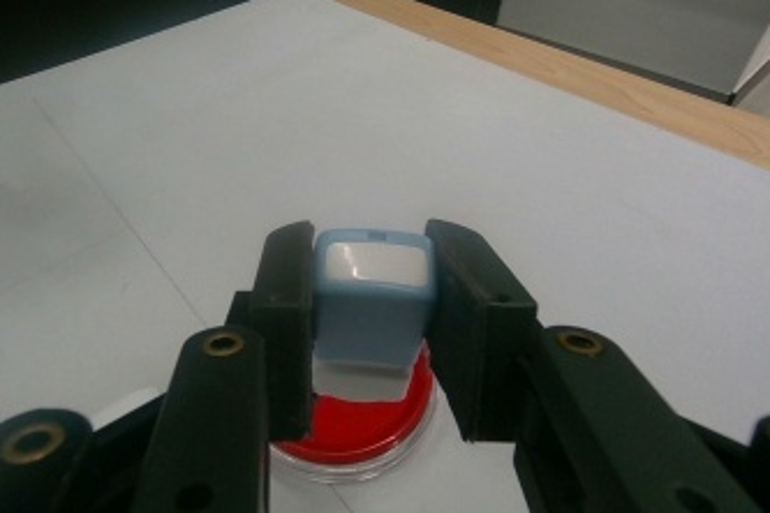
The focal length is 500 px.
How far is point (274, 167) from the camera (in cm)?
31.7
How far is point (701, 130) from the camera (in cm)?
34.9
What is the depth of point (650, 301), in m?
0.227
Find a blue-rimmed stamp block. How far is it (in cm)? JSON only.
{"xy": [368, 290], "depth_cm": 8.6}
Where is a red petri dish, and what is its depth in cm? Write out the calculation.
Position in the image: (357, 433)
Endpoints: (291, 462), (435, 400)
Apparent size = sqrt((435 - 291)^2 + (462 - 400)^2) = 157 px
True size ≈ 5.7 cm
Distance = focal length * true size / apparent size = 500 * 5.7 / 157 = 18.2 cm
